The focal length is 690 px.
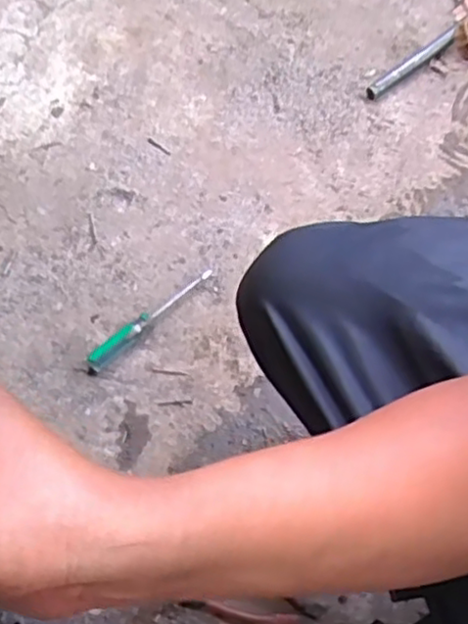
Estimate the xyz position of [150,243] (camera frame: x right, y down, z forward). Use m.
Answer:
(-0.105, -0.086, 0.905)

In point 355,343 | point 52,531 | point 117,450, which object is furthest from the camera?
point 117,450

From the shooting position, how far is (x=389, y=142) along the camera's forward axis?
955mm

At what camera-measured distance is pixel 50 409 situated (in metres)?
0.815

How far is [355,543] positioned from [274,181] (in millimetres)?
700

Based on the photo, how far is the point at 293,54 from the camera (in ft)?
3.379

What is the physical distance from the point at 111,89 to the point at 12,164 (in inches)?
6.90

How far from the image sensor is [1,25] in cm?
107.9

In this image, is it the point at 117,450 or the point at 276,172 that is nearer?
the point at 117,450

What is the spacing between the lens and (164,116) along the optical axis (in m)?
0.994

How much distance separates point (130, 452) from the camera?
0.789m

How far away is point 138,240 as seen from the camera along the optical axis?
2.989ft

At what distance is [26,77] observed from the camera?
40.87 inches

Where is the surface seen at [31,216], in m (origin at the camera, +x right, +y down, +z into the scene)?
(-0.261, -0.123, 0.939)

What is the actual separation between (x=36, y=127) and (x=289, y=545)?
86.6 cm

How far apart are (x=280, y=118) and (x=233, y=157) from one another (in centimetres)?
9.7

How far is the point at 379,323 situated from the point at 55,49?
0.788 meters

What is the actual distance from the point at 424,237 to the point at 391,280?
0.161 feet

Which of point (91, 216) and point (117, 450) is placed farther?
point (91, 216)

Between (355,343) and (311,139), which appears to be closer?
(355,343)

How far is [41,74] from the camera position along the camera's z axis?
104.3 cm

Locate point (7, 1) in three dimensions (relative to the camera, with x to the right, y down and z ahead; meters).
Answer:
(-0.334, -0.461, 1.097)

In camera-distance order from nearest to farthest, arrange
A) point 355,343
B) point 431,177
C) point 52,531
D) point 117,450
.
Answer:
point 52,531 → point 355,343 → point 117,450 → point 431,177
